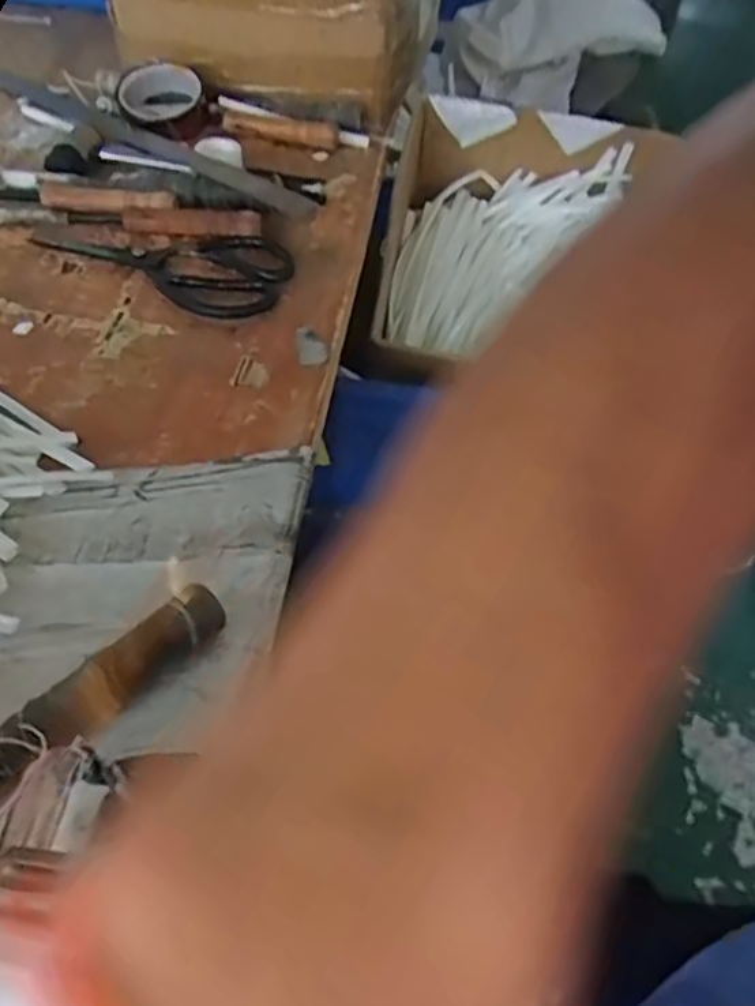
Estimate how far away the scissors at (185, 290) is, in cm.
66.7
